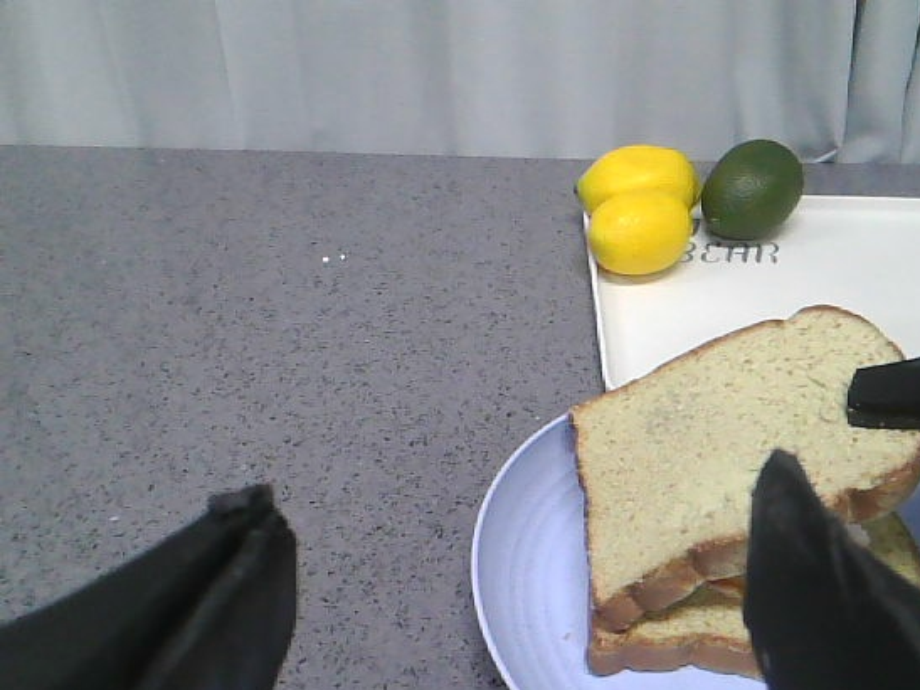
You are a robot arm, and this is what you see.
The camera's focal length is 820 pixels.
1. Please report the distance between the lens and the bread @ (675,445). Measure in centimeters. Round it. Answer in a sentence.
In this image, the depth of the bread @ (675,445) is roughly 35 centimeters.
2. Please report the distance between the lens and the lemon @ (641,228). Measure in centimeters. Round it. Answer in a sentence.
In this image, the depth of the lemon @ (641,228) is roughly 54 centimeters.
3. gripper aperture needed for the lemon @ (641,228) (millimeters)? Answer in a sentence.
Width-wise, the lemon @ (641,228) comes in at 69 millimeters.
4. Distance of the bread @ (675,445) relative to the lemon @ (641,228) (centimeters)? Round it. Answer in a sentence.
distance from the lemon @ (641,228) to the bread @ (675,445) is roughly 23 centimeters
